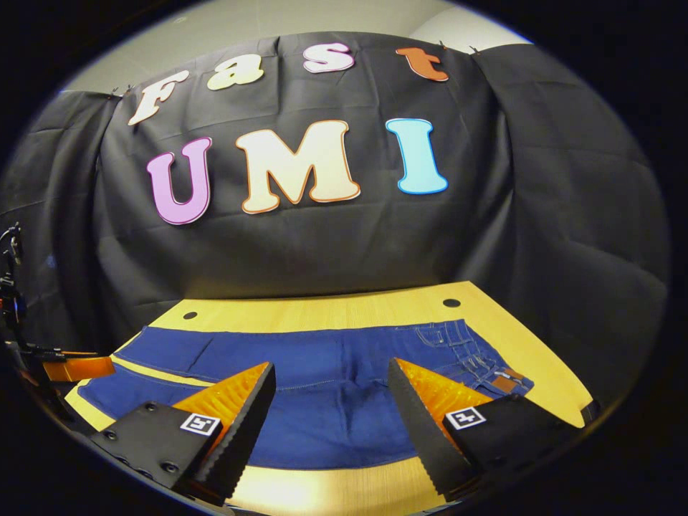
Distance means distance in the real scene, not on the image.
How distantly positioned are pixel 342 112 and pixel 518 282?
0.895 m

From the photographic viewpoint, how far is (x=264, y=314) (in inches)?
23.39

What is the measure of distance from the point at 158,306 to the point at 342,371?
0.731 metres

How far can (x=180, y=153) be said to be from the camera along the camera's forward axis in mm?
524

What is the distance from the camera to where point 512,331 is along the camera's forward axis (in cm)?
40.8

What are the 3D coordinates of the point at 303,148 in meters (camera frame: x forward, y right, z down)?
(0.558, -0.106, -0.342)

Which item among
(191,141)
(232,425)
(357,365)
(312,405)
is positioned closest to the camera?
(232,425)

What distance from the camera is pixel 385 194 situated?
0.610 m

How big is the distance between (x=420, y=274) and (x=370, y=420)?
1.680 ft

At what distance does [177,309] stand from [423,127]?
105.3 cm

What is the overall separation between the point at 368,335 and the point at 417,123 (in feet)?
2.246

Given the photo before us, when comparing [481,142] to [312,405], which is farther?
[481,142]

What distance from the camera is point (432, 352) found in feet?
1.310

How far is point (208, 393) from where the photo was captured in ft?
0.293

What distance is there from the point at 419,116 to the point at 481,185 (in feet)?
1.039

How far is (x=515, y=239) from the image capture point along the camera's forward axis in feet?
2.217

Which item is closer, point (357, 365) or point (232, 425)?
point (232, 425)

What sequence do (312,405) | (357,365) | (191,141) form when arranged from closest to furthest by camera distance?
(312,405)
(357,365)
(191,141)

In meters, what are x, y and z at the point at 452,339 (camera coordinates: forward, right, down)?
(0.421, 0.234, 0.193)

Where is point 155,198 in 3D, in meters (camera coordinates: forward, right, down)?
(0.546, -0.619, -0.234)

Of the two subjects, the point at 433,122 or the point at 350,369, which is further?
the point at 433,122

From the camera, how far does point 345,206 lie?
24.02 inches

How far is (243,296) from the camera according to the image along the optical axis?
669mm
